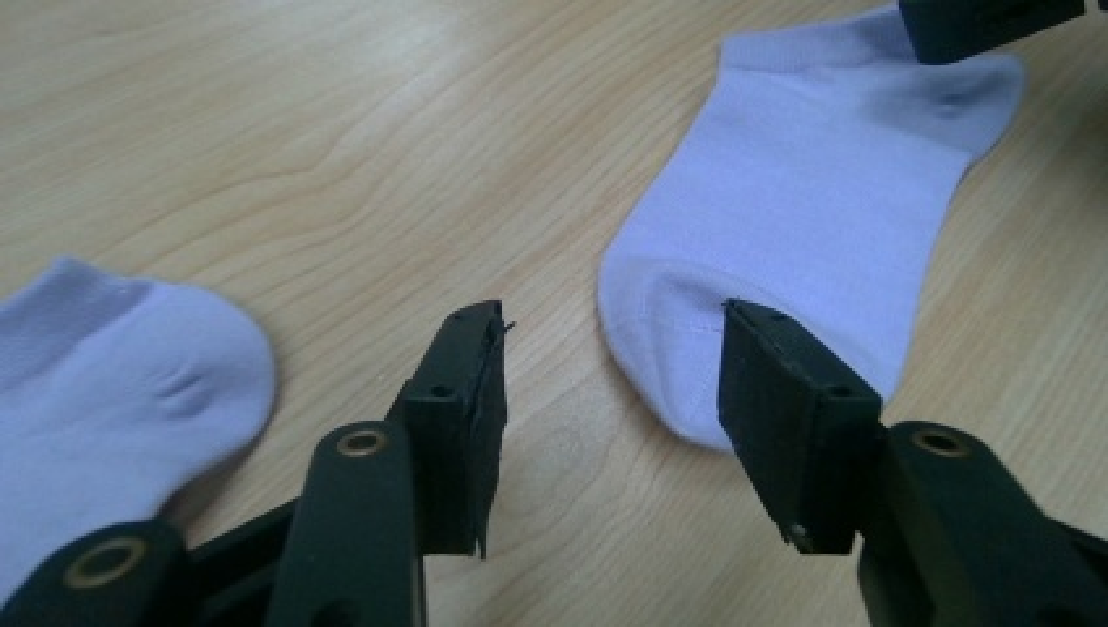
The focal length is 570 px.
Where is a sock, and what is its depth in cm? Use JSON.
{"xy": [787, 218], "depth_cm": 16.9}
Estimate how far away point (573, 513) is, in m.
0.128
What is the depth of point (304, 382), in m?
0.142
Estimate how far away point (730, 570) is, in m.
0.123
